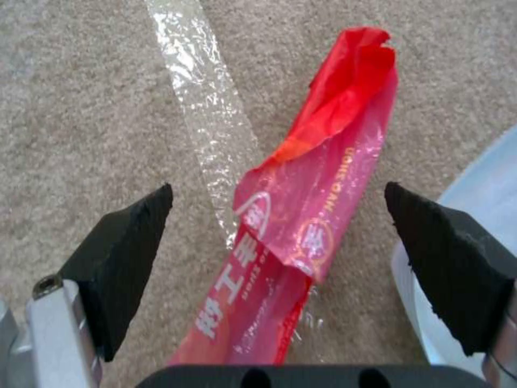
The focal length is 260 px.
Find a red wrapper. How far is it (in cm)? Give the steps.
Pixel: (295, 202)
Edges: (241, 180), (346, 228)
Apparent size = √((346 − 241)² + (228 − 180)²) = 115 px
Actual size ≈ 5.1 cm
Distance = focal length × actual size / apparent size = 260 × 5.1 / 115 = 11.5 cm
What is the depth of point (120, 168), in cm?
16.4
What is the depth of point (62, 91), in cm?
17.8
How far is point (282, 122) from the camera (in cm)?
18.3
